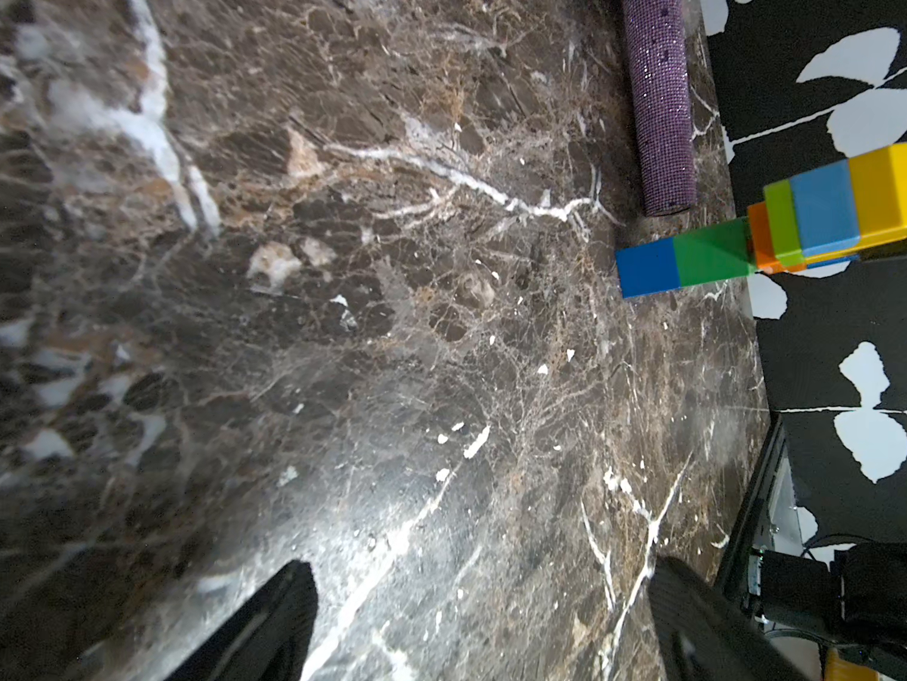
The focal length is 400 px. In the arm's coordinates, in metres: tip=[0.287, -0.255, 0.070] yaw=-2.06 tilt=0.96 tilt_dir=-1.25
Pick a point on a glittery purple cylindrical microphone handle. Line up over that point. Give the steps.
Glittery purple cylindrical microphone handle: pixel (661, 110)
Where the gripper would land: (359, 530)
Error right in the image ≈ 0.216 m
Error up in the image ≈ 0.248 m
Image right, in the arm's axes = (cos(yaw), sin(yaw)) = (cos(-2.06), sin(-2.06)) = (-0.470, -0.883)
Image up, in the arm's axes = (-sin(yaw), cos(yaw)) = (0.883, -0.470)
Move = error right × image right + error up × image up = 0.216 × (-0.470, -0.883) + 0.248 × (0.883, -0.470) = (0.117, -0.307) m
Target = tip + move = (0.287, -0.255) + (0.117, -0.307) = (0.404, -0.562) m
Length of the move = √(0.117² + (-0.307)²) = 0.329 m
Lined up already (within 0.02 m)? 0.329 ≥ 0.02, so no
